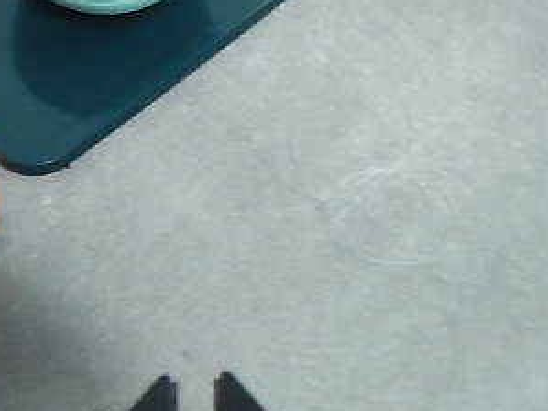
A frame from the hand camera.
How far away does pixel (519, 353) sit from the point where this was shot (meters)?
0.373 metres
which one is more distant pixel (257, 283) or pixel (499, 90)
Pixel (499, 90)
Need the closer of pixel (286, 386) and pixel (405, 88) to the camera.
Pixel (286, 386)
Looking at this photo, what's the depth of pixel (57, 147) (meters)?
0.391 metres
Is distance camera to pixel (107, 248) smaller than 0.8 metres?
Yep
